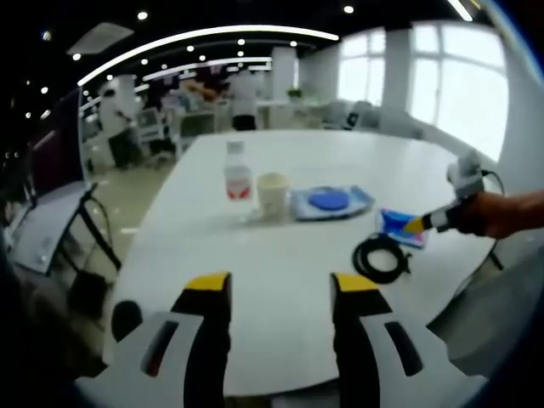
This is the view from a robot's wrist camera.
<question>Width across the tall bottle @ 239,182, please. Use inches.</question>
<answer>1.9 inches</answer>
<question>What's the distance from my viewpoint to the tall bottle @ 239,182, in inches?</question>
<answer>12.9 inches</answer>
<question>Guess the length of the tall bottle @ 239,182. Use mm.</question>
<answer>111 millimeters</answer>
